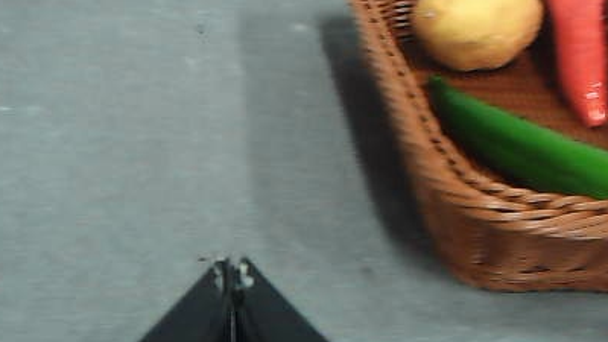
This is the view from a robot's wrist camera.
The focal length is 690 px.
Input: Toward which side of the picture must the potato at (479, 19) be pushed to come into line with the gripper?
Output: left
Input: Is the potato at (479, 19) positioned nearer to the camera than the wicker basket at (526, 234), or farther away from it? Answer with closer or farther.
Output: farther
Input: Name the horizontal side of the wicker basket at (526, 234), as seen in the picture, where the gripper is.
Output: left
